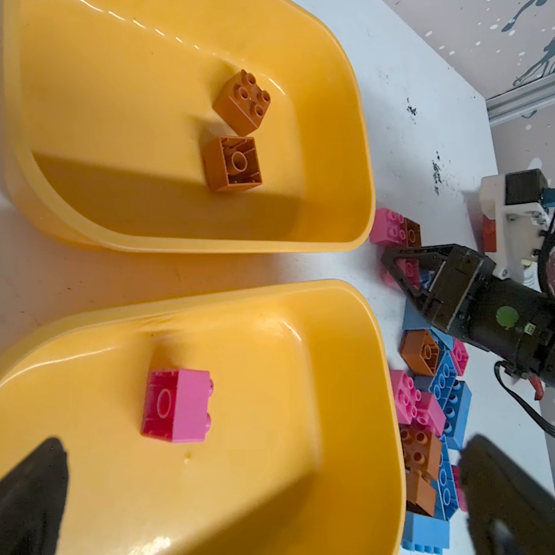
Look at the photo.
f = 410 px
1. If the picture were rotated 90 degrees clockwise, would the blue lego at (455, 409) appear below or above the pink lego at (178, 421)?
below
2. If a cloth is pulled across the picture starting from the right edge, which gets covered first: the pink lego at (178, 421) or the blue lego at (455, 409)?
the blue lego
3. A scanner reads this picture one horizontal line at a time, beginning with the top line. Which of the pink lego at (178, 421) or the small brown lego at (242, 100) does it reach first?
the small brown lego
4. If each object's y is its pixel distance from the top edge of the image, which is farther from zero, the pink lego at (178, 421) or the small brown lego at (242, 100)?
the pink lego
